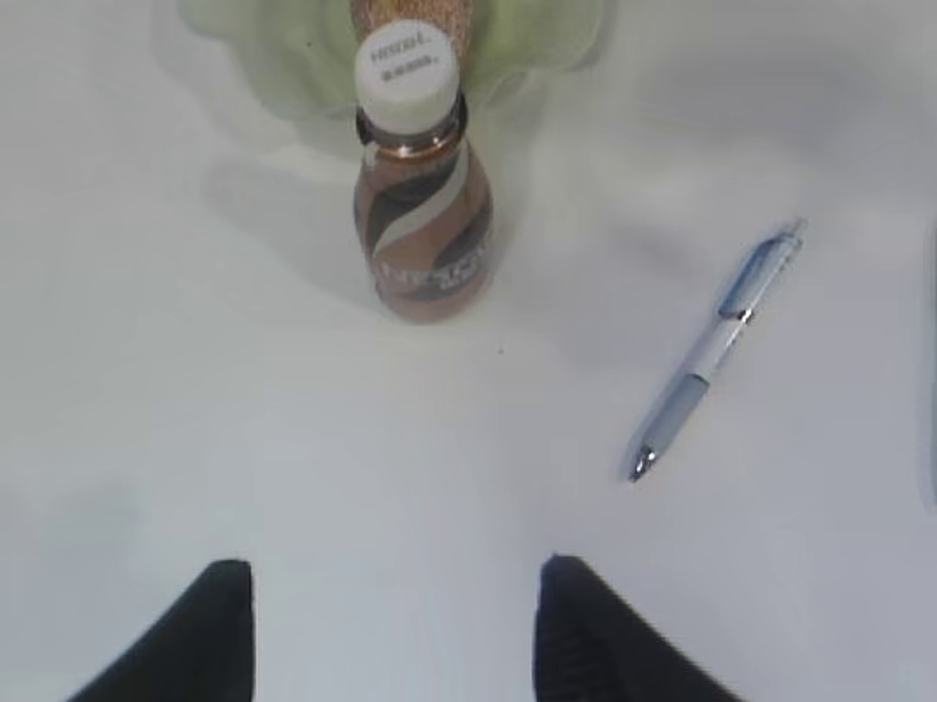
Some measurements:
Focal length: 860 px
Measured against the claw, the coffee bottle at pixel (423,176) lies right.
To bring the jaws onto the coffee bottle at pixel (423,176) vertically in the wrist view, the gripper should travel 4 cm up.
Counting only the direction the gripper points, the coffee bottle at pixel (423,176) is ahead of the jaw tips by 20 cm.
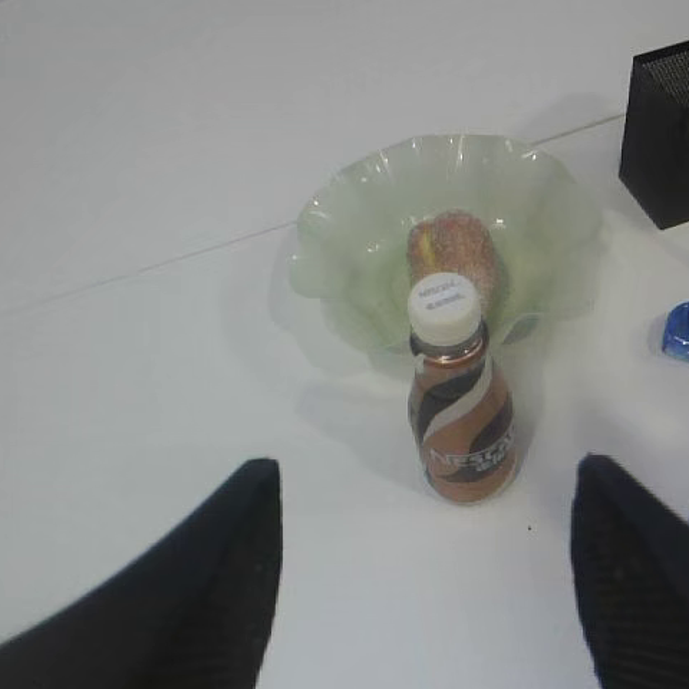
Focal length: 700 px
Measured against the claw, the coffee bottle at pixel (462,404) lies right.
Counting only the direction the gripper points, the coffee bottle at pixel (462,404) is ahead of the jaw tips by 20 cm.
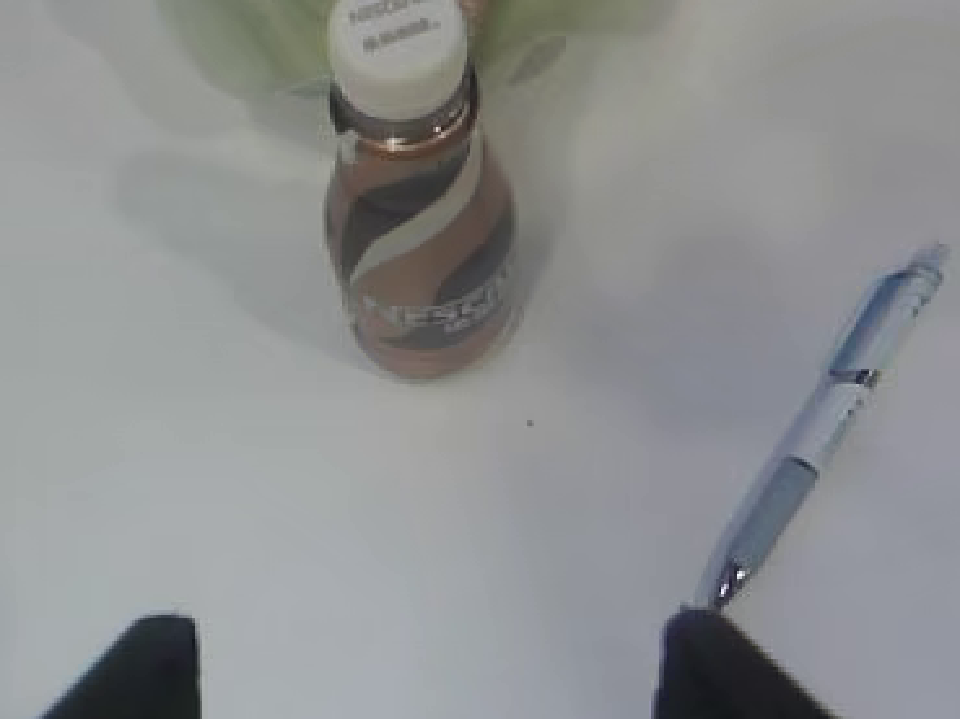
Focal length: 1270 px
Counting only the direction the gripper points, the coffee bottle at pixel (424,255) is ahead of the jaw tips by 24 cm.
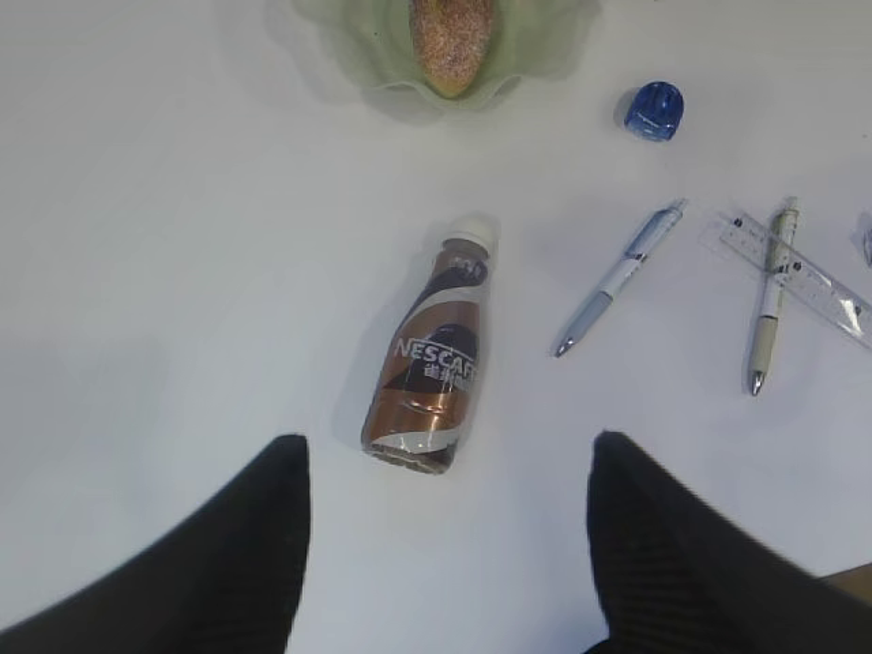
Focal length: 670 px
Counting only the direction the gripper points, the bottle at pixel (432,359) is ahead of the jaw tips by 26 cm.
